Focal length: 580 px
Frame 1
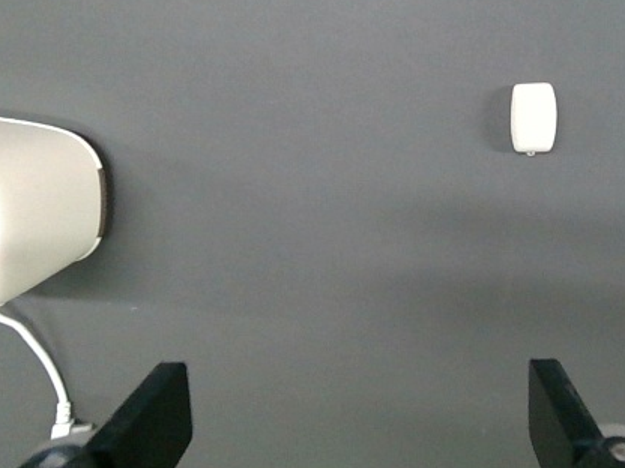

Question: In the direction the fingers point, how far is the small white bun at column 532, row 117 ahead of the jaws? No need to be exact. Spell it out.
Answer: Thirty-six centimetres.

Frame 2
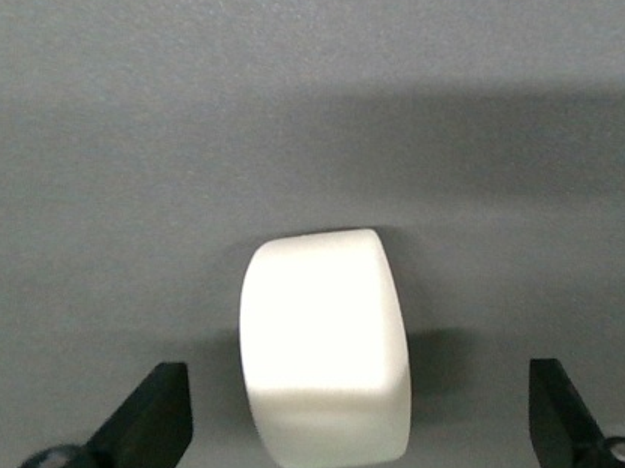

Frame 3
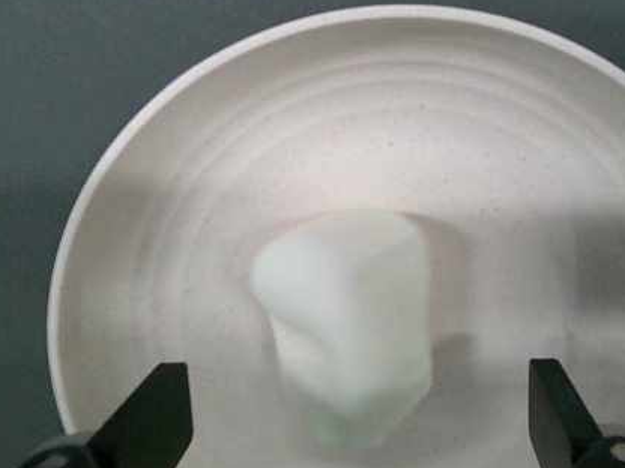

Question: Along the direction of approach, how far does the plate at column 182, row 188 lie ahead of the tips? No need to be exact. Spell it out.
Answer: One centimetre.

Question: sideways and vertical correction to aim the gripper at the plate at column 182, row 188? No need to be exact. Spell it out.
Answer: Left five centimetres / up six centimetres.

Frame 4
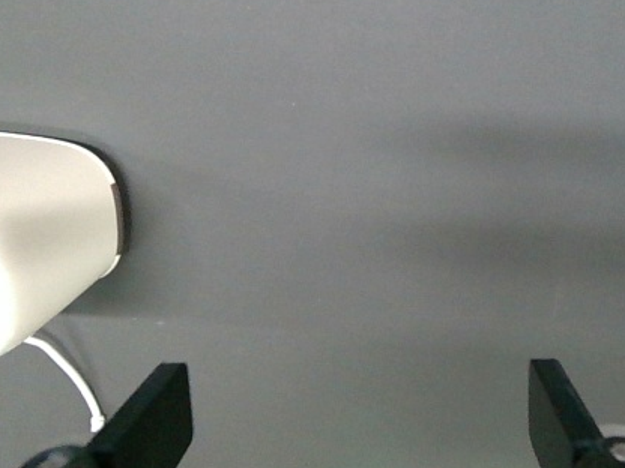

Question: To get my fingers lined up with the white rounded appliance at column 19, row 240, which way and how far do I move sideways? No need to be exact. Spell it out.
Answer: Left twenty-five centimetres.

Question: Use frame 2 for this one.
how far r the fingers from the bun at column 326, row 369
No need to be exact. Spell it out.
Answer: Four centimetres.

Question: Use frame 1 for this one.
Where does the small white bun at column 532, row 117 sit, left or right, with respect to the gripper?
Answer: Right.

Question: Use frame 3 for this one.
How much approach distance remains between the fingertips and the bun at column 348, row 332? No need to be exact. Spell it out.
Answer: Two centimetres.

